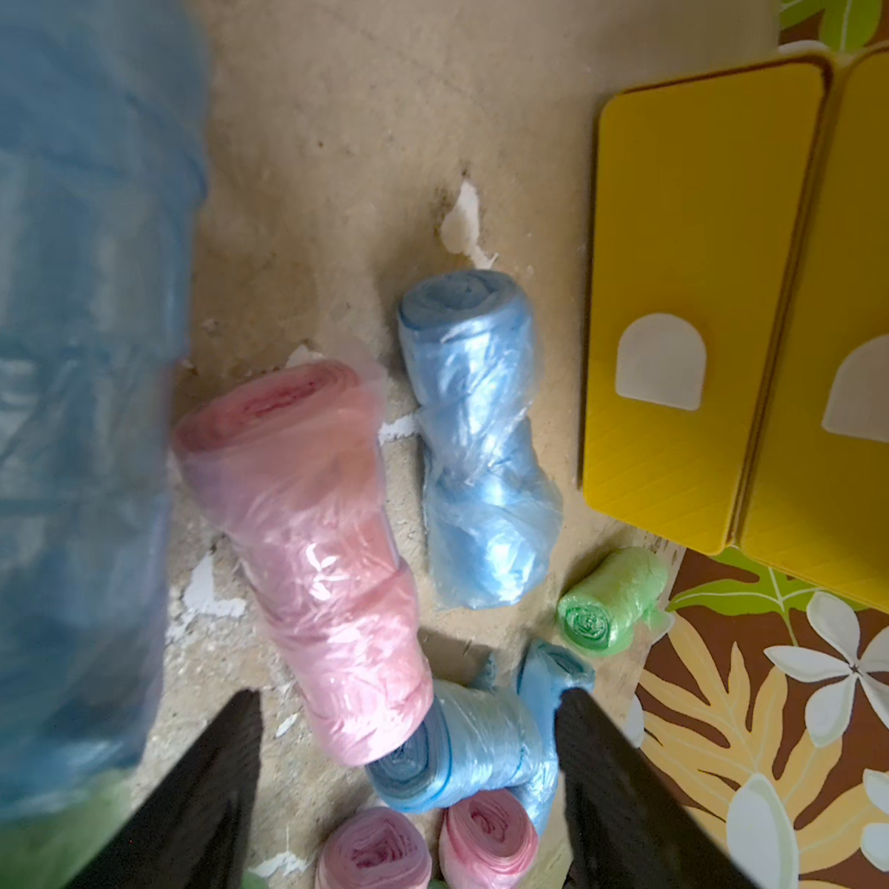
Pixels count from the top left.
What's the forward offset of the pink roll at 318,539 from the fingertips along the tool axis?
2.1 cm

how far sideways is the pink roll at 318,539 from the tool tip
left 2.0 cm

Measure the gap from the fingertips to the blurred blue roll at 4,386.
8.3 cm

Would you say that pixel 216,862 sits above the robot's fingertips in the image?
no

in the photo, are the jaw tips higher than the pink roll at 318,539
no

